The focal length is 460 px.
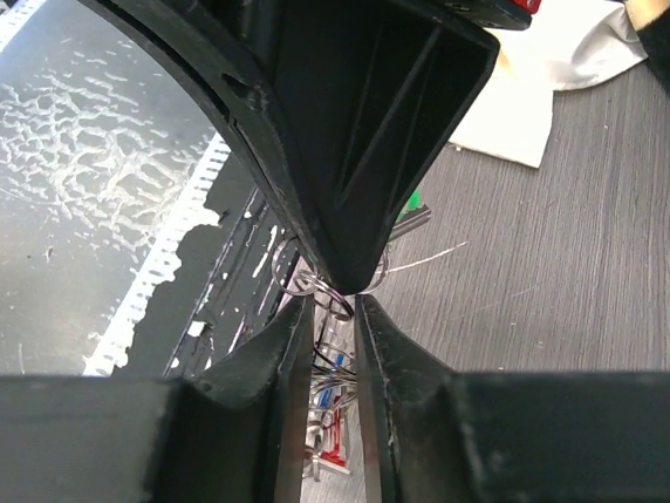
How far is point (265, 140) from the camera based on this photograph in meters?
0.095

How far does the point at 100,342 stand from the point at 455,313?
0.937ft

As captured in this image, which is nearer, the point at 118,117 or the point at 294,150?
the point at 294,150

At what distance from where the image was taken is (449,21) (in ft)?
0.317

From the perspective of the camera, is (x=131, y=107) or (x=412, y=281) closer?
(x=412, y=281)

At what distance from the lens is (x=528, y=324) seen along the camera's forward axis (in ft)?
1.103

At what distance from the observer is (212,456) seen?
0.048m

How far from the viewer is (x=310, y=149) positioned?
104mm

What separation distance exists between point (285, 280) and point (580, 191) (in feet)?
0.837

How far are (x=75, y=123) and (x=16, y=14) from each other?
242 mm

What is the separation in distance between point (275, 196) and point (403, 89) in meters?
0.041

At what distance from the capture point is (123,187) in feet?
1.454

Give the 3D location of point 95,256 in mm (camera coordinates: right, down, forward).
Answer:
(-215, 4, 413)

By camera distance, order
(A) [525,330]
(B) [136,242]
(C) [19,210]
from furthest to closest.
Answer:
1. (C) [19,210]
2. (B) [136,242]
3. (A) [525,330]

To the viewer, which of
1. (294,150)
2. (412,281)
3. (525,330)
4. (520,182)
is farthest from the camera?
(520,182)

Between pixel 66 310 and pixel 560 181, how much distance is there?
17.09 inches

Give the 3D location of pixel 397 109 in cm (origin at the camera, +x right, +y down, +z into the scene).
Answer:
(1.5, -3.5, 11.2)

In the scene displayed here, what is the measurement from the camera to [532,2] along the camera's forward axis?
0.098 metres

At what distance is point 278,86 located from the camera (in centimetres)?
8.8

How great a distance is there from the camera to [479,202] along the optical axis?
0.385 m

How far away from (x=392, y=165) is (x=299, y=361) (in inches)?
2.28

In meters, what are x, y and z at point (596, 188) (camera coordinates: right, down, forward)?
(0.217, -0.052, 0.375)

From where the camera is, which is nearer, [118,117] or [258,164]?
[258,164]
